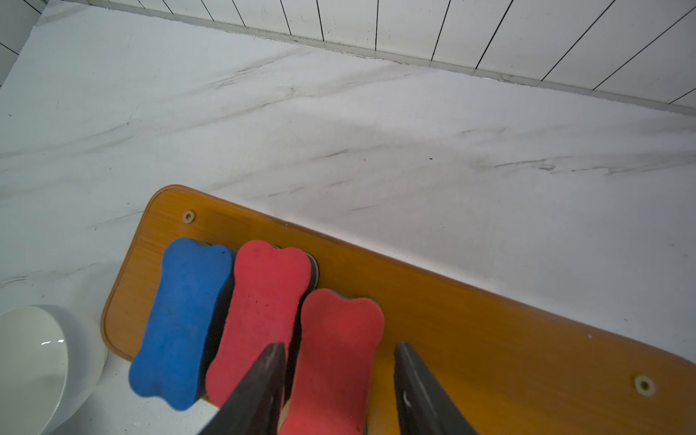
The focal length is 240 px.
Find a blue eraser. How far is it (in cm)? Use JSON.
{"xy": [185, 327], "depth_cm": 11.5}
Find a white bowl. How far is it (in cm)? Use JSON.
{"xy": [52, 346], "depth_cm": 24.1}
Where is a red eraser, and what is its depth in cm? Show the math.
Pixel: (342, 323)
Edge pixels: (297, 360), (371, 374)
Size in pixels = √((371 − 297)² + (374 − 360)²) = 75 px
Physical size ≈ 3.2 cm
Depth = focal length × physical size ÷ size in pixels = 240 × 3.2 ÷ 75 = 10.2 cm
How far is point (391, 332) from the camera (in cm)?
12.5
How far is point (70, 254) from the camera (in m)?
0.32
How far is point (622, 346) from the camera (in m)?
0.11
